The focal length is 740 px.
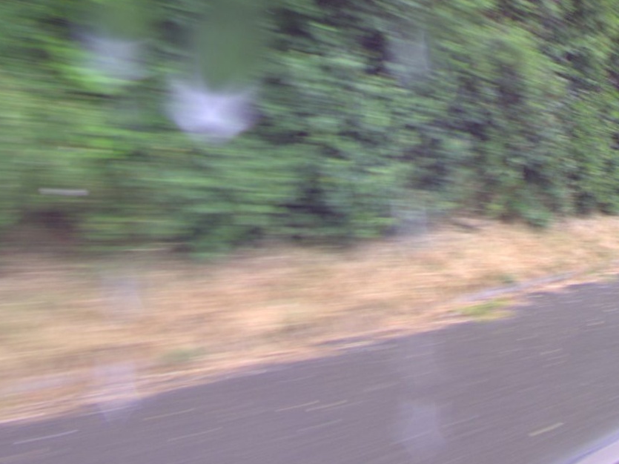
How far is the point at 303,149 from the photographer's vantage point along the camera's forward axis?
624 centimetres

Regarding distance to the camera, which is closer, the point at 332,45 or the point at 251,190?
the point at 251,190

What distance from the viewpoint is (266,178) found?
5828 mm

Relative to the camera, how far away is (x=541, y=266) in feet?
26.6

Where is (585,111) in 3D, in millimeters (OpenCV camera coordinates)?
(3684, -1556, 9810)

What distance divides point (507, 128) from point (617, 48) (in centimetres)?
295

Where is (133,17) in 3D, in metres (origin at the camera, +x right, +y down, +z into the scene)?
(-1.26, -1.47, 5.10)

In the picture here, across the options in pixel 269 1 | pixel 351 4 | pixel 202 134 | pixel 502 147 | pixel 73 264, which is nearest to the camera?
pixel 73 264

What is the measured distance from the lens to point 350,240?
270 inches

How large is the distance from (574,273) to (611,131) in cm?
296

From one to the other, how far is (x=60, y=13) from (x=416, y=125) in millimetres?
3614

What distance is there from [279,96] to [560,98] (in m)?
4.73

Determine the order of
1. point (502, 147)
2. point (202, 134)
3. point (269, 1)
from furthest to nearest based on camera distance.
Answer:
point (502, 147)
point (269, 1)
point (202, 134)

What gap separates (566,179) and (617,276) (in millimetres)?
1733

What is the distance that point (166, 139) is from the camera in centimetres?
523

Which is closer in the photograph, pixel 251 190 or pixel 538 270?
pixel 251 190

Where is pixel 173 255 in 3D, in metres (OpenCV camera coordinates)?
(-1.04, 0.17, 5.65)

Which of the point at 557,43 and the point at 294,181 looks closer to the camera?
the point at 294,181

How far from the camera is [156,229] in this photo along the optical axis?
531cm

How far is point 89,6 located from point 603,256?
6.68 meters

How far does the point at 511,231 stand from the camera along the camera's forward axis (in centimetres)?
863

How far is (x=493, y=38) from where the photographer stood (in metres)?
7.76

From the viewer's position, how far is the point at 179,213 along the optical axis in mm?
5417
